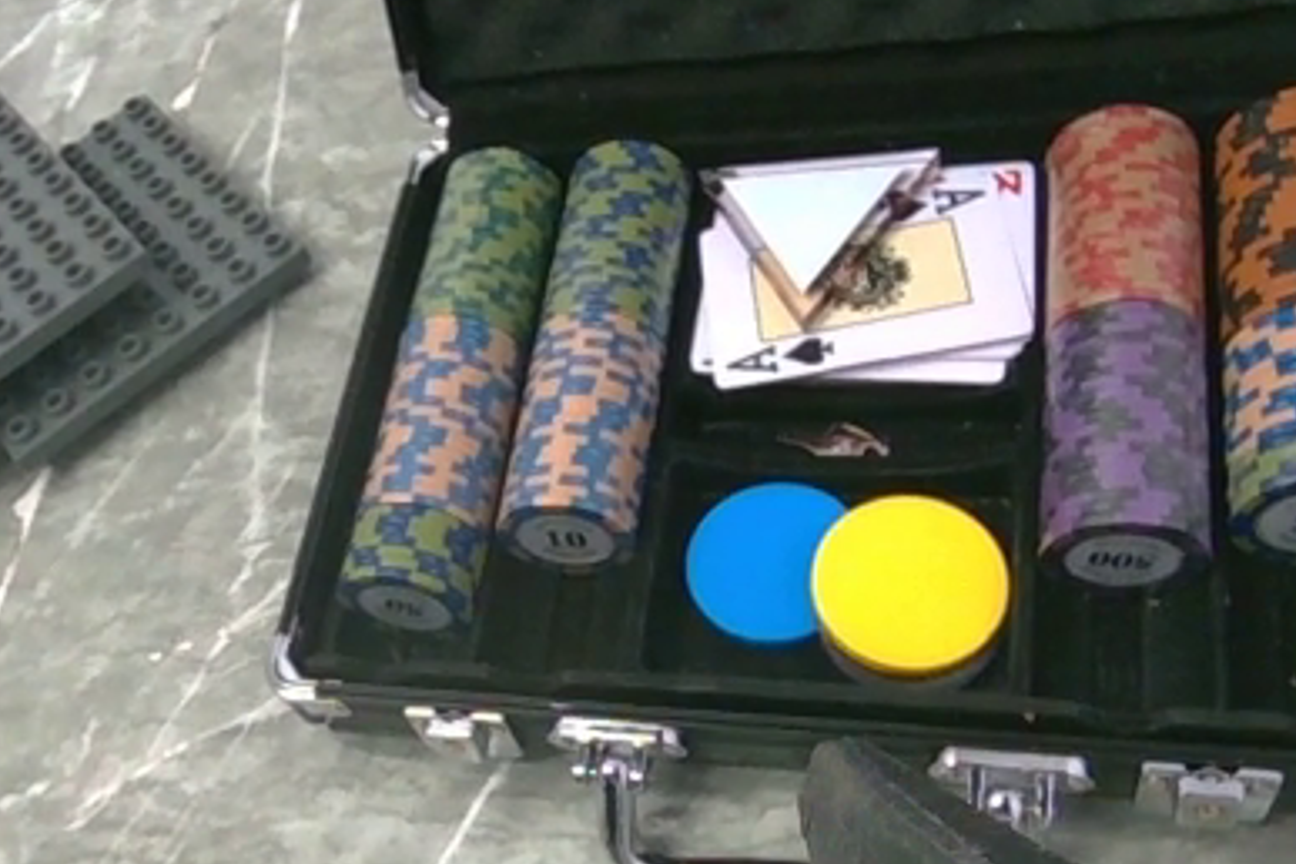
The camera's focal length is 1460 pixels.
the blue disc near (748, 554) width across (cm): 3
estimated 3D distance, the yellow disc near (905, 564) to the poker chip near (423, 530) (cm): 13
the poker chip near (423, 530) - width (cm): 4
